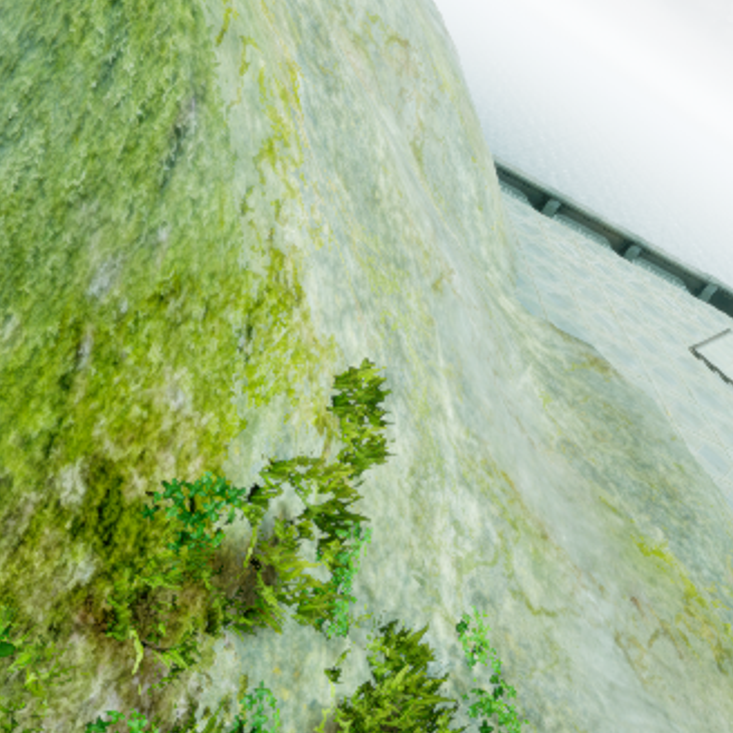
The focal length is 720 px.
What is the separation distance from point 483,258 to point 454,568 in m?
9.70

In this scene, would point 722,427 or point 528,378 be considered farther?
point 722,427

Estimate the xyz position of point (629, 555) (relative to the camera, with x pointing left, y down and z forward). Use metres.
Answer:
(-3.71, 2.56, 10.17)

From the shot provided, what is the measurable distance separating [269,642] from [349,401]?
2015mm

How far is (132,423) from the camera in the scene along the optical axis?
5.11 metres

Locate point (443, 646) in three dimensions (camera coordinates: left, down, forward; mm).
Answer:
(-782, 2514, 7179)

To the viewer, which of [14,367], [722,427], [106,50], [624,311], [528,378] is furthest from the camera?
[624,311]

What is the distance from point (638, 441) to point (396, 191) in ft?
23.1

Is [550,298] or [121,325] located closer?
[121,325]

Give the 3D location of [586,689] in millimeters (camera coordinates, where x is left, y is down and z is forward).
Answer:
(-2357, 3280, 7934)

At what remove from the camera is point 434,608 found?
7306 mm

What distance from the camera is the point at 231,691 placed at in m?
5.58

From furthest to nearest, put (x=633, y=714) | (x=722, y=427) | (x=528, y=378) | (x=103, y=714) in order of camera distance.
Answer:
(x=722, y=427) → (x=528, y=378) → (x=633, y=714) → (x=103, y=714)

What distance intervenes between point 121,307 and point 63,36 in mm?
1688

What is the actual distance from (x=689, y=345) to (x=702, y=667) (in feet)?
45.2

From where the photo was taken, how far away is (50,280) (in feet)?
15.2

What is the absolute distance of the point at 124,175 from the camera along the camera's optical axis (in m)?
4.71

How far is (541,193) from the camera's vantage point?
23785 millimetres

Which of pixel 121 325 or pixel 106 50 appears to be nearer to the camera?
pixel 106 50

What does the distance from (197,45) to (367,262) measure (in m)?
3.46

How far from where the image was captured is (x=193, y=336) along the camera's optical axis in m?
5.31

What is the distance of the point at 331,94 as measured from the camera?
7925 mm

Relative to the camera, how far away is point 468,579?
781 centimetres
